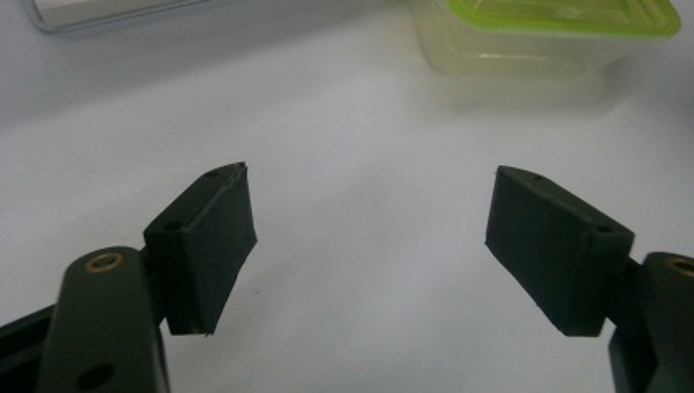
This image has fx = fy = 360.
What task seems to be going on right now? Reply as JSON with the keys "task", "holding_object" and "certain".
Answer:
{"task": "unclear; the gripper is open over a bare patch of surface, perhaps before or after a pick or place", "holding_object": false, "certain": false}
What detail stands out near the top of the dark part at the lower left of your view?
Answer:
A brass-coloured ring around a hole
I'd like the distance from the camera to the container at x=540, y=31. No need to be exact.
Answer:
Looks like 20 centimetres.
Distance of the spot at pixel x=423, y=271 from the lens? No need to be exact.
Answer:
The camera is 16 centimetres from the spot at pixel x=423, y=271.
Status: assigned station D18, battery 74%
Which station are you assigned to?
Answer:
Station D18
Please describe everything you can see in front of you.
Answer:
My two black gripper fingers are open over a mostly bare white surface, with nothing between them. At the top right is part of a see-through container with a bright green lid. At the top left is the edge of a white object with a greyish, clear-looking rim.
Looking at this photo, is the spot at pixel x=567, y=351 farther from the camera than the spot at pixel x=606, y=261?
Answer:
Yes.
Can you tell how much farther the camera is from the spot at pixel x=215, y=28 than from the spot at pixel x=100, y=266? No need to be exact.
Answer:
Roughly 12 centimetres farther from the camera.
